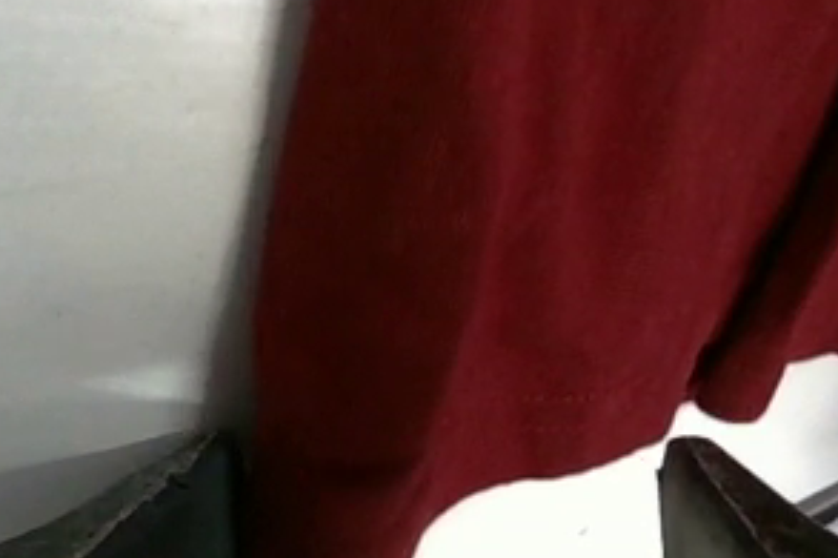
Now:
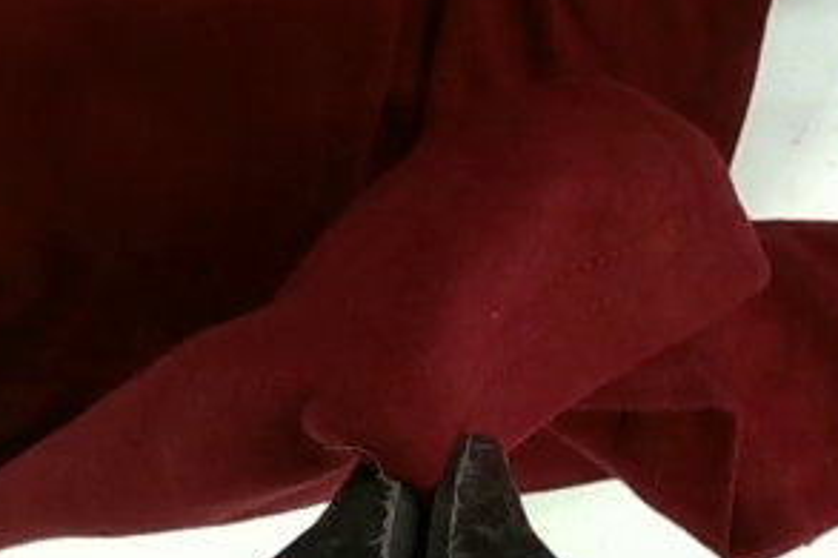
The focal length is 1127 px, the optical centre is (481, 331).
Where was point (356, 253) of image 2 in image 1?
moved
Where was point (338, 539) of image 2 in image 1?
on the gripper
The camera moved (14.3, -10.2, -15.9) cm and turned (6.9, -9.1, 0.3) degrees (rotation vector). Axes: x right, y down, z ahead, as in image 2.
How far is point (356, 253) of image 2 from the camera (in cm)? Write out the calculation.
In image 1: it moved, so can't triangulate
Estimated depth ≈ 16.6 cm
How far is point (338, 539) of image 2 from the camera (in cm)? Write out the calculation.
In image 1: it moves with the camera, so can't triangulate
Estimated depth ≈ 10.3 cm
